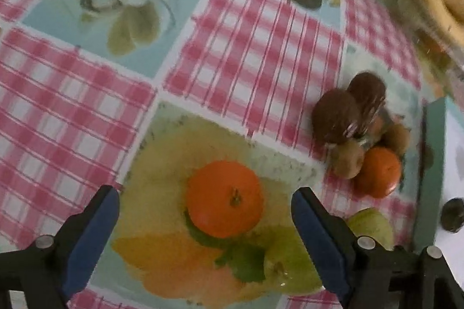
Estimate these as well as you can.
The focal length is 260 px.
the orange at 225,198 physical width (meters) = 0.037
